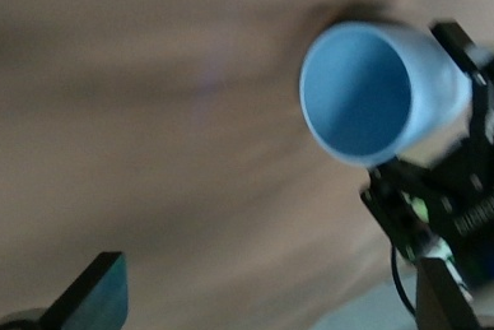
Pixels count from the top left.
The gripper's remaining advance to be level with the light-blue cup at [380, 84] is 173 millimeters.
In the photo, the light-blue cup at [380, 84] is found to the right of the gripper.
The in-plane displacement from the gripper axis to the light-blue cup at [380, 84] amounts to 62 millimeters right and 56 millimeters up.
